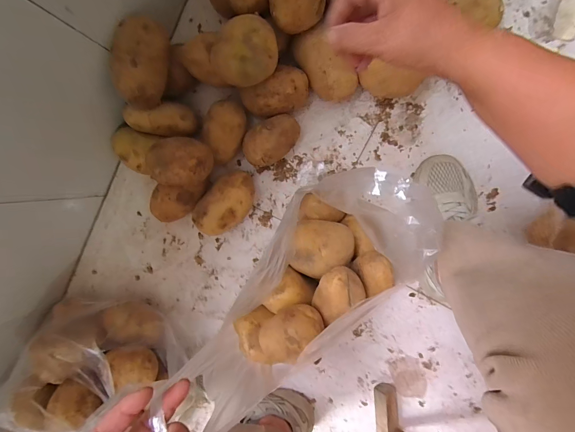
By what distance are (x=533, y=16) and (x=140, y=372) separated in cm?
87.9

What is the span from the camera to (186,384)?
233 mm

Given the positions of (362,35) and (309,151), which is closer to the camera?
(362,35)

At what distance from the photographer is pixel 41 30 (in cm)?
51.3

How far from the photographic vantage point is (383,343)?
576 mm

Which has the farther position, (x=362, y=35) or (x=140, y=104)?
(x=140, y=104)

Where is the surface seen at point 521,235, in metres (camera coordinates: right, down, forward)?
(0.411, 0.034, 0.532)

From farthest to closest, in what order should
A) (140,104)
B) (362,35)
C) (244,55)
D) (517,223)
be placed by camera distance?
(517,223)
(140,104)
(244,55)
(362,35)

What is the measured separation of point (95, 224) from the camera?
606mm

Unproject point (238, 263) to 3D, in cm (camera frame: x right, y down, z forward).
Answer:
(-9.6, 9.3, 59.2)

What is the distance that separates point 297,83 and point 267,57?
0.071 meters

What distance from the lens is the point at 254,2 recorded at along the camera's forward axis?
43.4cm

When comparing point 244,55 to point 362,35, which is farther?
point 244,55

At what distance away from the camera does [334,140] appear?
54.7 centimetres

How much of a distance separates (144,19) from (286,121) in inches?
9.99

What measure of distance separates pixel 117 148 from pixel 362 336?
1.854 ft

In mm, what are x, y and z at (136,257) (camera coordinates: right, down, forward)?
(-303, 83, 600)

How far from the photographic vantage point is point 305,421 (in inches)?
22.02

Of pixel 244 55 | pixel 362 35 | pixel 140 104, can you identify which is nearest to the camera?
pixel 362 35

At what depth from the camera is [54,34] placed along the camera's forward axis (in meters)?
0.535

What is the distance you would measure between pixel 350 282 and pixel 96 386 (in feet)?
1.520

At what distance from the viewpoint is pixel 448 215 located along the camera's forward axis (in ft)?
1.566

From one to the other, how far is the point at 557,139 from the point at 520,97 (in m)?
0.038
